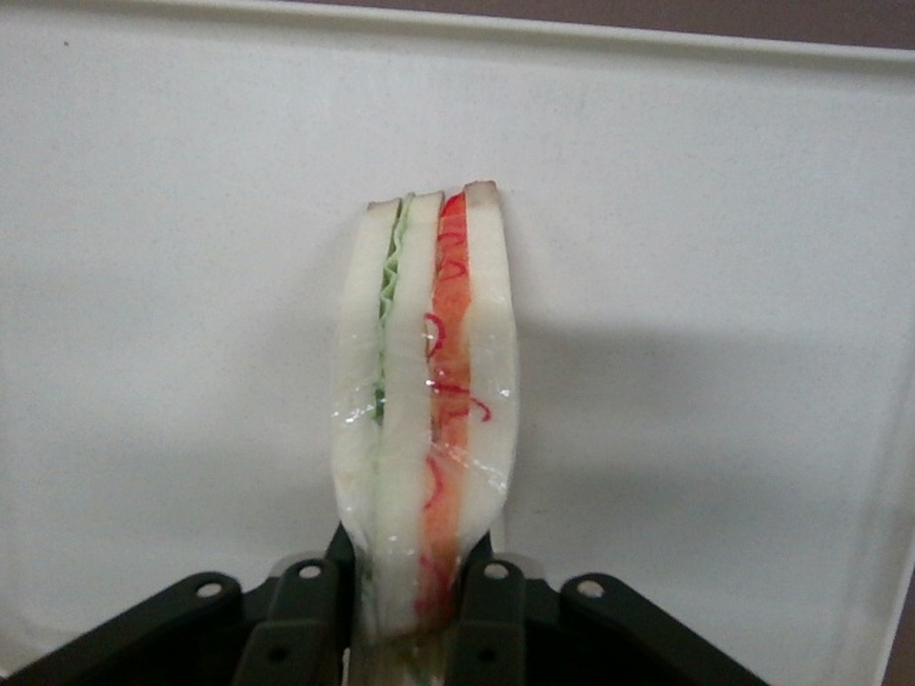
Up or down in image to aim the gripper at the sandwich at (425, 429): up
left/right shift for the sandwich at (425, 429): right by 0.3 cm
